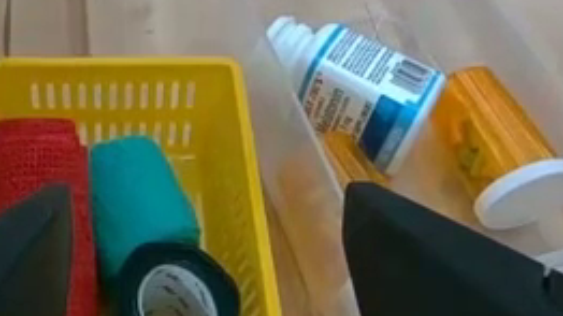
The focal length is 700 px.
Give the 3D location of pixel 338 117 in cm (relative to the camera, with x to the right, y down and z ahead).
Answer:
(2.5, -2.0, 33.7)

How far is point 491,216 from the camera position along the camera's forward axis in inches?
13.81

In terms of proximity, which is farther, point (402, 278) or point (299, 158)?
point (299, 158)

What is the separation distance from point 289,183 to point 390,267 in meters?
0.239

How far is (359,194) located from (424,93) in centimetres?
24.0

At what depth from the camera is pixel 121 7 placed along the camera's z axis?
0.410m

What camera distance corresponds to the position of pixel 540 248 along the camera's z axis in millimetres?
373

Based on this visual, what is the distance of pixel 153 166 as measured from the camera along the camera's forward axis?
0.291 meters

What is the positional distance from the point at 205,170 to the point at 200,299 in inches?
3.49

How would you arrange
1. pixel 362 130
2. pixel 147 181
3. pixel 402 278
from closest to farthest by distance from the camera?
pixel 402 278 < pixel 147 181 < pixel 362 130

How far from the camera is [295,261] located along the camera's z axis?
0.338 metres

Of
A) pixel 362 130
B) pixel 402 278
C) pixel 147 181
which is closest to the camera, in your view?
pixel 402 278

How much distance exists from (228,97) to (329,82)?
0.165 ft

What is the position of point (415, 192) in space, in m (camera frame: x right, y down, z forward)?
(0.065, 0.016, 0.371)

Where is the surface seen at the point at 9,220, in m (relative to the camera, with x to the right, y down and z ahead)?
(-0.035, 0.008, 0.085)

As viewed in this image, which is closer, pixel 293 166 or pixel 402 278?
pixel 402 278

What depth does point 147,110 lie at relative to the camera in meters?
0.326

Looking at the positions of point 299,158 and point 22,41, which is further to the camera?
point 22,41

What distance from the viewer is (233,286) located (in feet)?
0.850

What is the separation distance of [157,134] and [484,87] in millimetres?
164

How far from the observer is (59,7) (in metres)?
0.400

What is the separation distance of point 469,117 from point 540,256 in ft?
0.241

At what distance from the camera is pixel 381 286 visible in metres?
0.098
